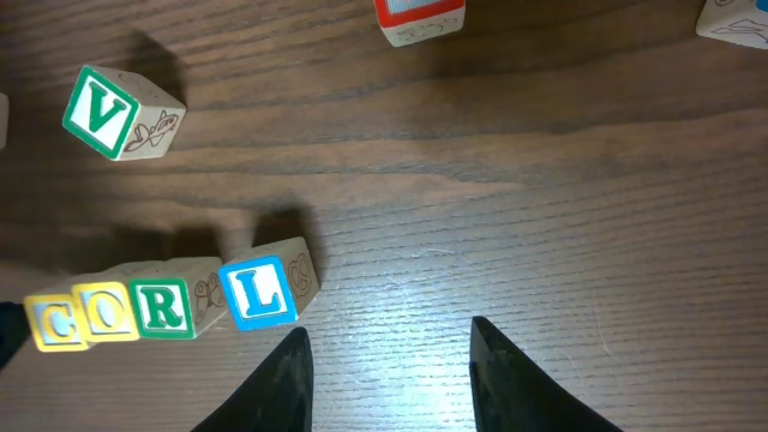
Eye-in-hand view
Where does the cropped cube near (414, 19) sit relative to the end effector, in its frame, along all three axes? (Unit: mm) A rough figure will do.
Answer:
In the tool frame, the cropped cube near (414, 19) is offset from the fingertips by 12 mm right, 77 mm up and 78 mm forward.
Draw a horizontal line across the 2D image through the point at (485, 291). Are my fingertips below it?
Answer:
Yes.
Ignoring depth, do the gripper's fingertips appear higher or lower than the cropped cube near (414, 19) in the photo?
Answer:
In the photo, the gripper's fingertips appear lower than the cropped cube near (414, 19).
